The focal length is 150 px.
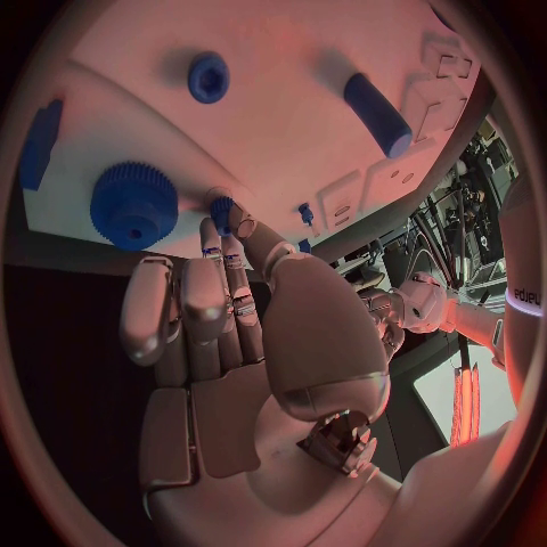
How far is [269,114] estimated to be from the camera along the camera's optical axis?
0.061 metres

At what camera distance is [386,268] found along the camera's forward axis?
1.284 meters

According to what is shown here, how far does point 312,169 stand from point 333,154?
0.067 ft

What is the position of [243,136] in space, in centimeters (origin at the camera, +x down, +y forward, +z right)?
(-5.6, 6.6, -1.3)

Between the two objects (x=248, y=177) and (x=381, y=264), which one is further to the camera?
(x=381, y=264)

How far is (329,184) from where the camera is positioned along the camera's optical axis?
5.64 inches

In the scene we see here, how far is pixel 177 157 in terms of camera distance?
6.9cm

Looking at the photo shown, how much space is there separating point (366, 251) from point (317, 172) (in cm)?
179.0

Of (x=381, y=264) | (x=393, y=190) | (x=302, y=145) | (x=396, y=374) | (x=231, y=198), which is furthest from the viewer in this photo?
(x=396, y=374)

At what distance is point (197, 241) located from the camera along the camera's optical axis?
151 mm

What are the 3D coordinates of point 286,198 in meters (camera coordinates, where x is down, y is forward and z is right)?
(-0.060, 0.145, 0.017)

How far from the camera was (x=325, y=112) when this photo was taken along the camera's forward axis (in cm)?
6.6

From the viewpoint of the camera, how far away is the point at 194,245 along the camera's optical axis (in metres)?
0.155

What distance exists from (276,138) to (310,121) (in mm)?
22

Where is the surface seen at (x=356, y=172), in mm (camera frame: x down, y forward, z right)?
(-86, 134, 92)

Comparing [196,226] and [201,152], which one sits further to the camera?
[196,226]

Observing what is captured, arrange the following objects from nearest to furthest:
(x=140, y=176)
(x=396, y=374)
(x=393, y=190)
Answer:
(x=140, y=176)
(x=393, y=190)
(x=396, y=374)

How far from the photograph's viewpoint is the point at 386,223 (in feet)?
1.298

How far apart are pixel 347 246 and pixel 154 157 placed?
0.524m

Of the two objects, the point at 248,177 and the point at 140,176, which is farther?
the point at 248,177

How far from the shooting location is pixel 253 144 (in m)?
0.073

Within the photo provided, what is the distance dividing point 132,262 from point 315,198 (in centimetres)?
21.3

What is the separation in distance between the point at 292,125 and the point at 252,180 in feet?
0.134
